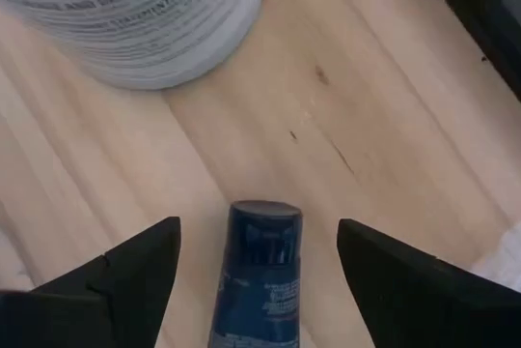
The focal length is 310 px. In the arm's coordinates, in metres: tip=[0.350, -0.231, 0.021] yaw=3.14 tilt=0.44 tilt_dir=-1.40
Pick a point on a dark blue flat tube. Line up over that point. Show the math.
Dark blue flat tube: at (258, 280)
Spot straight below the gripper: (266, 229)
Error right in the picture ≈ -0.003 m
Error up in the picture ≈ -0.018 m
Picture right, in the arm's axes = (cos(yaw), sin(yaw)) = (cos(3.14), sin(3.14)) = (-1.000, 0.002)
Picture up, in the arm's axes = (-sin(yaw), cos(yaw)) = (-0.002, -1.000)
Move = error right * picture right + error up * picture up = -0.003 * (-1.000, 0.002) + (-0.018) * (-0.002, -1.000) = (0.003, 0.018) m
Target = tip + move = (0.350, -0.231) + (0.003, 0.018) = (0.353, -0.213) m
Distance to move = sqrt(0.003^2 + 0.018^2) = 0.018 m
Lined up before moving (within 0.02 m)? 0.018 < 0.02, so yes
